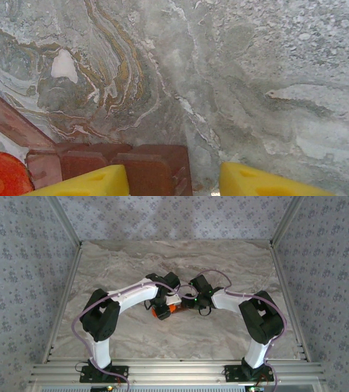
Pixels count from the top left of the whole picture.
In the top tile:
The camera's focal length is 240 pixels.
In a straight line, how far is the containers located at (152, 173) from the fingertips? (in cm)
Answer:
0.9 cm
